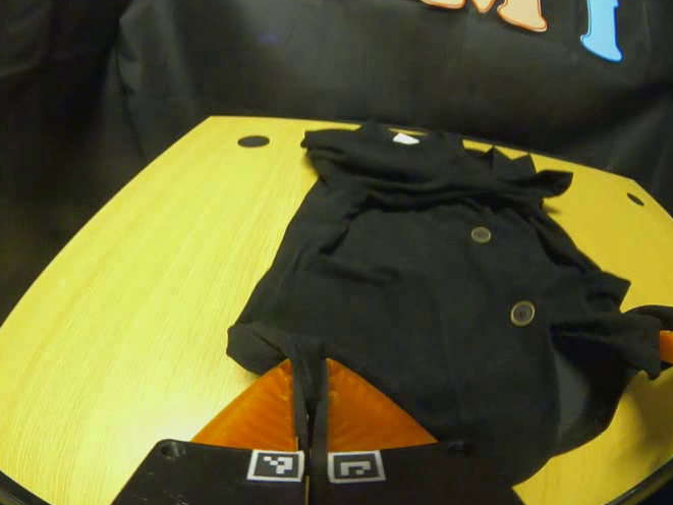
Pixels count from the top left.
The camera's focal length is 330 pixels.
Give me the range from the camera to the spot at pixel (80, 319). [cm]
20.1 cm

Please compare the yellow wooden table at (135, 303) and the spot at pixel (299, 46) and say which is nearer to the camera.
The yellow wooden table at (135, 303)

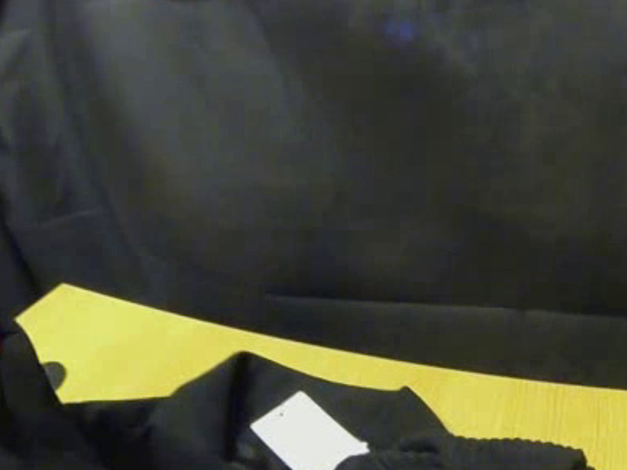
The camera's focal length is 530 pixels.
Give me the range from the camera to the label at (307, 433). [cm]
30.7 cm

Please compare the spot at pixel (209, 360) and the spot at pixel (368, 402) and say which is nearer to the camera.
The spot at pixel (368, 402)

